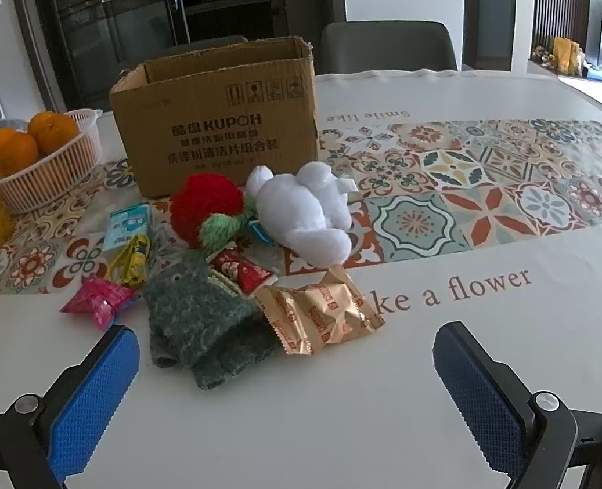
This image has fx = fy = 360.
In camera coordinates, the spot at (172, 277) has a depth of 0.300 meters.
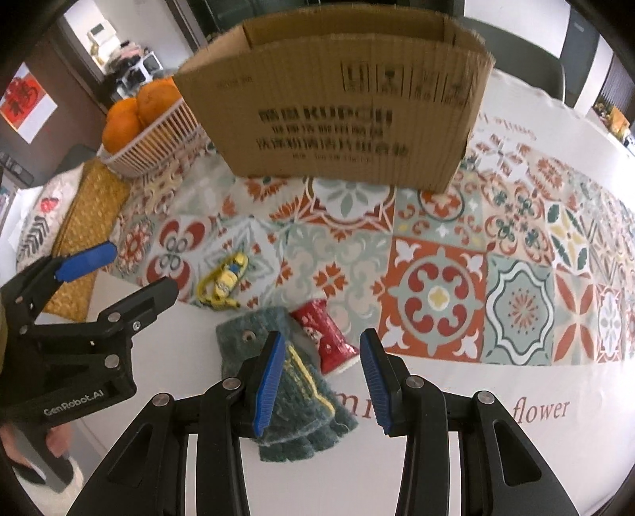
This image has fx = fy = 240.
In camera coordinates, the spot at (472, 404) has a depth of 0.064 meters.
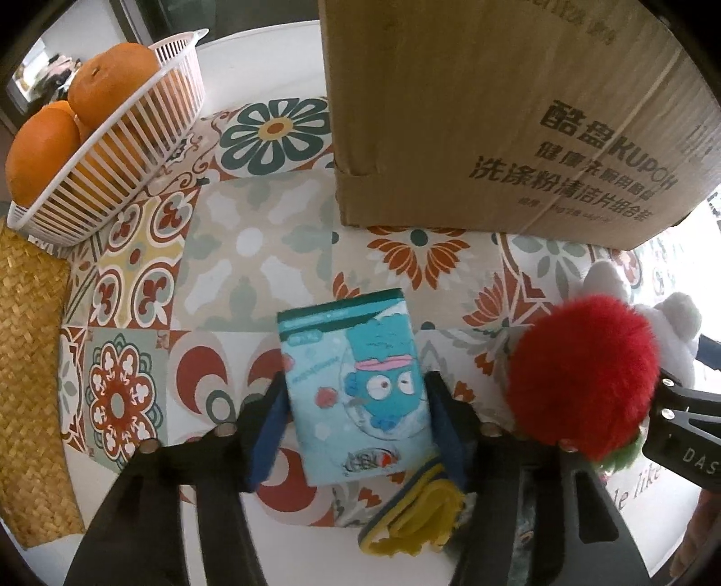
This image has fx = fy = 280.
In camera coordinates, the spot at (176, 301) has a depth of 0.134 meters.
